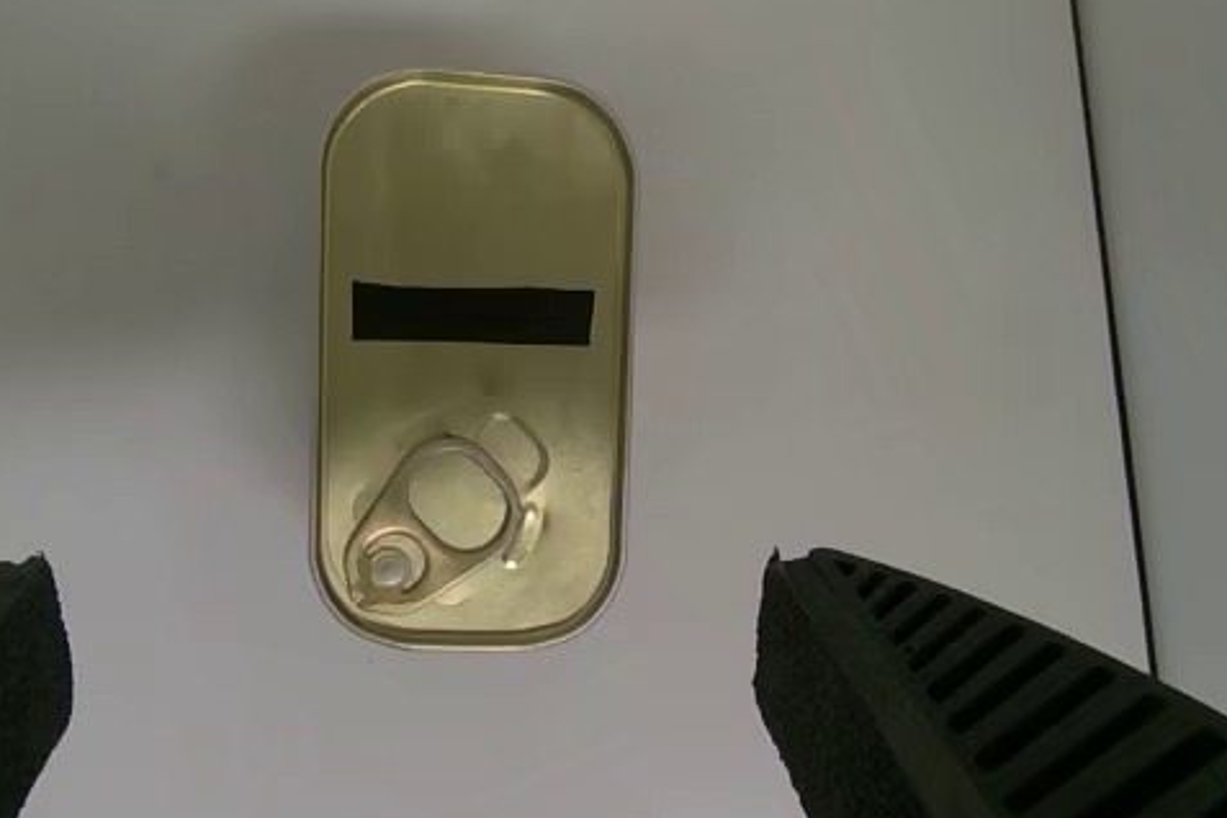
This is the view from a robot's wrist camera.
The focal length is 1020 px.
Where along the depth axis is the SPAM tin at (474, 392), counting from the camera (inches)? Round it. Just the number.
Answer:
7
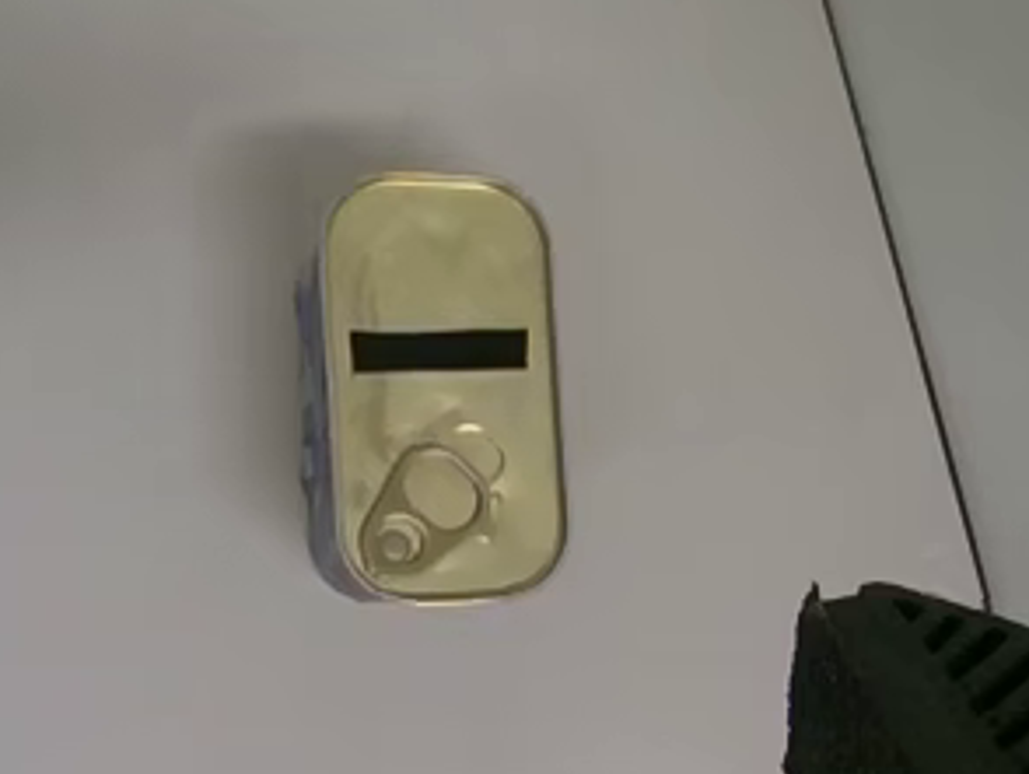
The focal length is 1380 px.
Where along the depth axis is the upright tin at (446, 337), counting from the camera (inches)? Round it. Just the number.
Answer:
13
